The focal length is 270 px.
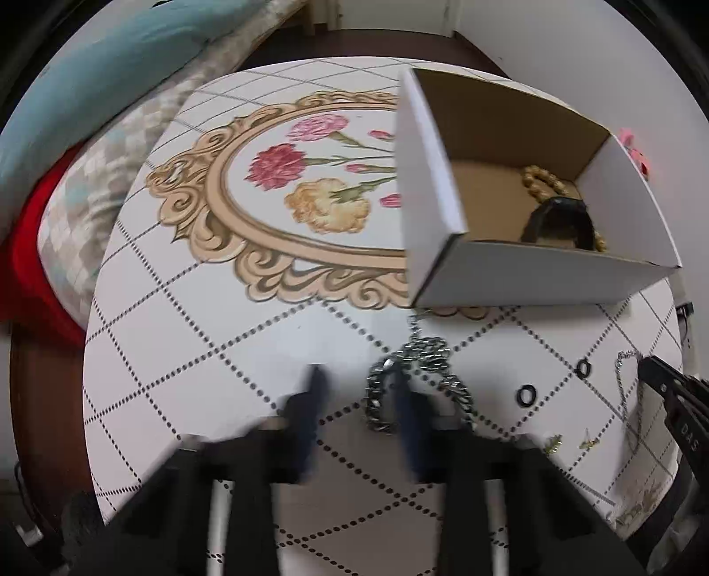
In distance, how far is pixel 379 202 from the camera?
16.2 cm

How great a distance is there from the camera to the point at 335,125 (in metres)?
0.19

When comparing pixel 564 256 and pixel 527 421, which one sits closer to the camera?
pixel 564 256

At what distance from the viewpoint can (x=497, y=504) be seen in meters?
0.10

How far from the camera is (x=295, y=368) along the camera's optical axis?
13.1 centimetres

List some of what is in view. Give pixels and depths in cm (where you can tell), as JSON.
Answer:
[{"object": "floral medallion", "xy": [309, 186], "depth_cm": 16.6}, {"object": "white cardboard box", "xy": [545, 275], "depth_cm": 9.6}, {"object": "chunky silver chain bracelet", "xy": [425, 359]}]

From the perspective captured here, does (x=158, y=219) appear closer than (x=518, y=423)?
No

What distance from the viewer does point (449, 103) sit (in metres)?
0.13

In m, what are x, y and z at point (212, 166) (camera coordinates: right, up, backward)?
(-0.116, 0.108, -0.177)

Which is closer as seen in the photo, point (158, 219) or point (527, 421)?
point (527, 421)

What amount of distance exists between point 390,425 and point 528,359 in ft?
0.28

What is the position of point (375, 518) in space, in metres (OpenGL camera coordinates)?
(0.009, -0.112, -0.106)

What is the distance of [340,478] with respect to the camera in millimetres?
114

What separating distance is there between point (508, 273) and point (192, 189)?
215 millimetres

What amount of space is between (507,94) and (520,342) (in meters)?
0.15

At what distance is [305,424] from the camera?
8.3cm

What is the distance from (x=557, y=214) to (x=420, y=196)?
0.11 m

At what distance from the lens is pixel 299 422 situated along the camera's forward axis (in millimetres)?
83
